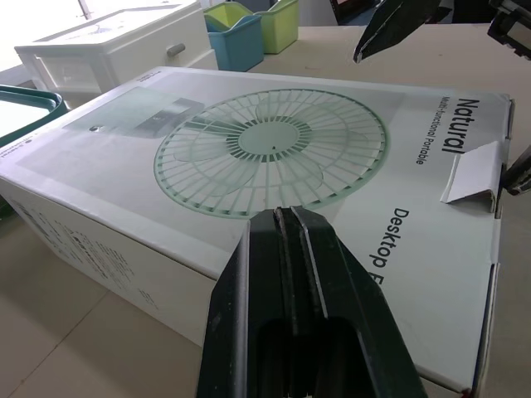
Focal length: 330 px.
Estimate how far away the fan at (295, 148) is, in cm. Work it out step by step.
True size: about 10.3 cm
Endpoints: (155, 168), (386, 136)
Size in the image = sqrt((386 - 155)^2 + (168 - 136)^2) = 233 px
Depth = focal length * true size / size in the image = 330 * 10.3 / 233 = 14.6 cm
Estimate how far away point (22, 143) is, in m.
0.183
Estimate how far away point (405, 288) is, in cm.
8.7
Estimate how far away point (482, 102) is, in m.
0.152
